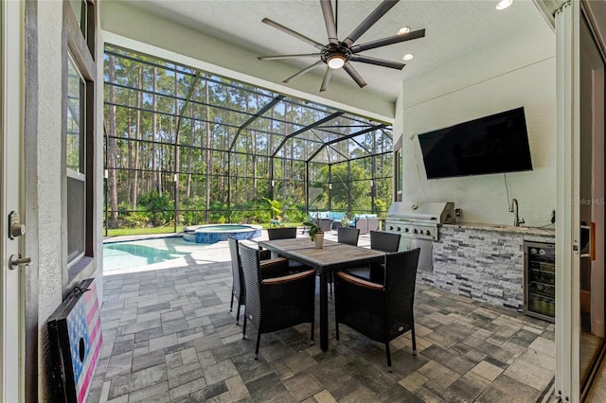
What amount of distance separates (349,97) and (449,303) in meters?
4.26

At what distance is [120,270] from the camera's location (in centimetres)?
483

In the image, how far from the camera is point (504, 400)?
1.68 metres

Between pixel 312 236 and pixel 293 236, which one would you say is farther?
pixel 293 236

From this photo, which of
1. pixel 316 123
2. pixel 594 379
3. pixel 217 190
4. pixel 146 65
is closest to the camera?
pixel 594 379

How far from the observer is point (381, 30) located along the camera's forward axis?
364 centimetres

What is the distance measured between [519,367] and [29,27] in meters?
3.70

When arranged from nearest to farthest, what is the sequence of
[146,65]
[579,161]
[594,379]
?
[579,161] → [594,379] → [146,65]

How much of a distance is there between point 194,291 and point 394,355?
111 inches

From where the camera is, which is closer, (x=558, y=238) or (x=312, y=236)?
(x=558, y=238)

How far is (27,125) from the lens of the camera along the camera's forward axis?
1115 millimetres

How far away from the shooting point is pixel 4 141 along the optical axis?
0.96 meters

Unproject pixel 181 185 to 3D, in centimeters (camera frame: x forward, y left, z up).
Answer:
(1367, 651, 84)

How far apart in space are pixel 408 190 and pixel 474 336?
299 centimetres

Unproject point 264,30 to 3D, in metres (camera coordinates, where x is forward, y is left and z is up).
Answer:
(3.66, 0.55, 2.44)

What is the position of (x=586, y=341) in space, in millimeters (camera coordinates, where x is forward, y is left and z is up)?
(2318, -2572, -1275)

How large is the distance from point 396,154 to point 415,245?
13.6 ft

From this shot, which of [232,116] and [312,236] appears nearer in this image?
[312,236]

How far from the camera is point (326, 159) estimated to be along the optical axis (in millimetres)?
13742

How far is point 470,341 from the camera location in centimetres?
238

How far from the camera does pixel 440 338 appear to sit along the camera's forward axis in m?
2.43

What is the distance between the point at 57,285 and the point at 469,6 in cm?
485

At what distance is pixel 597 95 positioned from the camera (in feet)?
7.67
